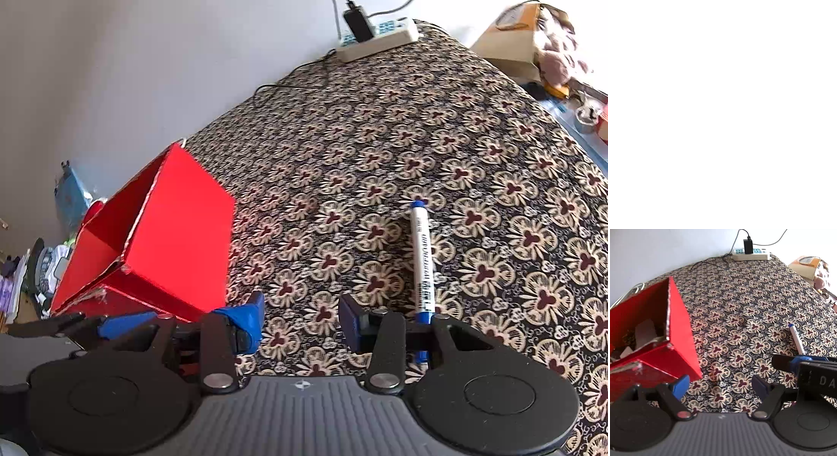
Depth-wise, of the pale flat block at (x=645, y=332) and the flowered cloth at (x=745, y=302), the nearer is the pale flat block.
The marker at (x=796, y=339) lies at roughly 24.1 cm from the camera.
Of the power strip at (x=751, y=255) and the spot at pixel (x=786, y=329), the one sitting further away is the power strip at (x=751, y=255).
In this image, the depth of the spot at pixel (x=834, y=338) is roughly 23.5 cm.
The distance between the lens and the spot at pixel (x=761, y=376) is 22.7 cm.
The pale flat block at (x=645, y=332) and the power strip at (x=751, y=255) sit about 49.8 cm from each other.
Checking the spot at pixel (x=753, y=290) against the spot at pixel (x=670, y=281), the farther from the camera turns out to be the spot at pixel (x=753, y=290).
